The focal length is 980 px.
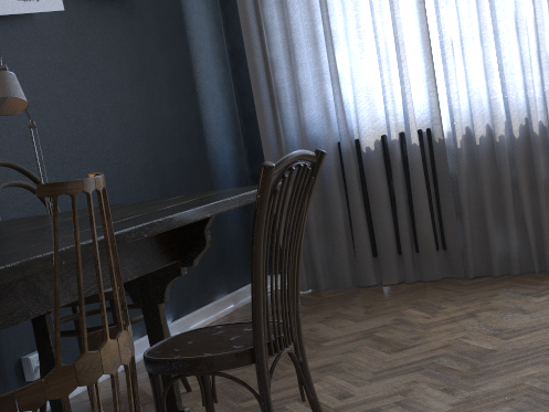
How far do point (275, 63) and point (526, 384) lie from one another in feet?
8.49

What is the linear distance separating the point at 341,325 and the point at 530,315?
82 cm

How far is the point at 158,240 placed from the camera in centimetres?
258

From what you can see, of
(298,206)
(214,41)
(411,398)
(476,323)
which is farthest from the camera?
(214,41)

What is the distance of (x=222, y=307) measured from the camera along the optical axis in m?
4.84

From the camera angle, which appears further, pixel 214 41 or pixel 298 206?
pixel 214 41

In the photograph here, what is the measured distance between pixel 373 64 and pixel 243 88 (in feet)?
2.60

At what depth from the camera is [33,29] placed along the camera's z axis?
3.84 m

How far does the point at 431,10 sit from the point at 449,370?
2.04 meters

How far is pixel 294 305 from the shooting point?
235 centimetres

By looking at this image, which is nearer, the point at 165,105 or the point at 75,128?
the point at 75,128

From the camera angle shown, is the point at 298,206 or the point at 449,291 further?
the point at 449,291

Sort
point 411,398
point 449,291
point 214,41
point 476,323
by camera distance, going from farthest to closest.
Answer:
point 214,41, point 449,291, point 476,323, point 411,398

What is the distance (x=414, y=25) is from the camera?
15.4ft

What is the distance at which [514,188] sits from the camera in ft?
15.0

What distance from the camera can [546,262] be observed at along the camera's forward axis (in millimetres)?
4514

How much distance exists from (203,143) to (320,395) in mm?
2078

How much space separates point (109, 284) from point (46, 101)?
168 cm

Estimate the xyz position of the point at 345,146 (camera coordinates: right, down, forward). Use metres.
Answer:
(0.35, -0.29, 4.87)

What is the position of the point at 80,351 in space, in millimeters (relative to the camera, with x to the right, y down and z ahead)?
(-699, 525, 3522)

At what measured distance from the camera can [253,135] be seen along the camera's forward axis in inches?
208

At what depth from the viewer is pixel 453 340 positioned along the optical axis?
11.7ft

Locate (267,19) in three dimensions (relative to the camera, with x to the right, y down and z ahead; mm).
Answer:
(-31, -928, 5001)
